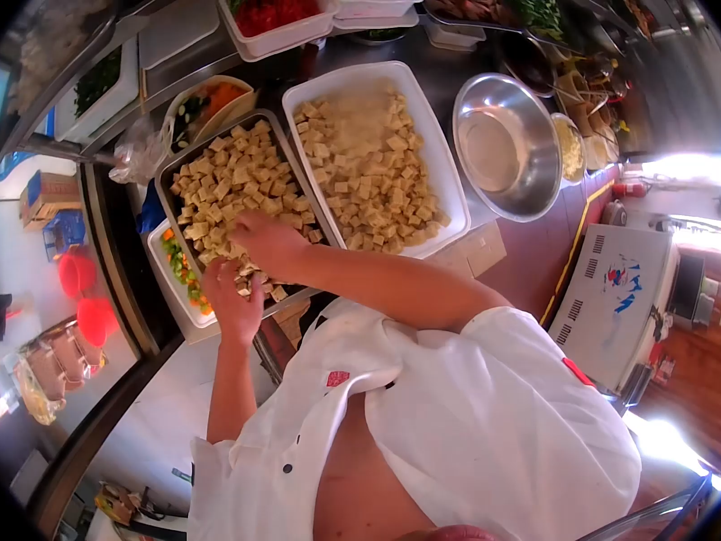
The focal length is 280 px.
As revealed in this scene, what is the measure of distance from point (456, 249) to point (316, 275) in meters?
1.408

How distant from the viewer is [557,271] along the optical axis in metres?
1.971

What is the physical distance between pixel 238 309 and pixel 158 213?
0.366 metres

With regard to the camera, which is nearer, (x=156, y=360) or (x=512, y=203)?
(x=156, y=360)

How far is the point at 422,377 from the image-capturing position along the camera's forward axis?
24.4 centimetres

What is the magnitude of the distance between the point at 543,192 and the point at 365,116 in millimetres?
533

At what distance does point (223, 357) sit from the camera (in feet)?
1.386

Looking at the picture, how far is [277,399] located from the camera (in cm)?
29.9

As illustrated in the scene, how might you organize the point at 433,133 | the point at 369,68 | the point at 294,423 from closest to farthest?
the point at 294,423 < the point at 369,68 < the point at 433,133

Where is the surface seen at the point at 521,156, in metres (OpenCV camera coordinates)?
(0.496, -0.346, 0.691)

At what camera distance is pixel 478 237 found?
63.88 inches

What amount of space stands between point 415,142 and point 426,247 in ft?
0.717

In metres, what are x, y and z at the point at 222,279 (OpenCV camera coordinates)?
(-0.240, 0.017, 0.437)

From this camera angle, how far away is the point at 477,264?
166.3 cm

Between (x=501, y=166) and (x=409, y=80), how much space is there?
0.457 m

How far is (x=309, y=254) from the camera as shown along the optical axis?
1.231 ft

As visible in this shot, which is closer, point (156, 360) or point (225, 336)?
point (225, 336)

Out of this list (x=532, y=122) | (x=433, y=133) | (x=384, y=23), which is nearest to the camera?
(x=384, y=23)

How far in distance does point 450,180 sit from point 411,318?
320mm

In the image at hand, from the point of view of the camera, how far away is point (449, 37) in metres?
0.538

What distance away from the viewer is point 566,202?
74.35 inches

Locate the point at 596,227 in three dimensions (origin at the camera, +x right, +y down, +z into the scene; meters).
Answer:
(2.116, -0.352, 1.782)
